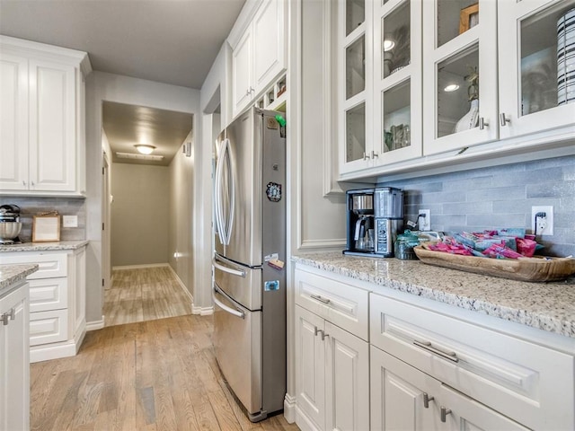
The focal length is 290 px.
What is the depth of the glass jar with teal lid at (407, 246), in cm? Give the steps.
Endpoints: (407, 229), (407, 260)
Real size ~ 15.1 cm
Apparent size = 260 - 229 = 31 px
Distance = focal length * real size / apparent size = 290 * 15.1 / 31 = 141.3 cm
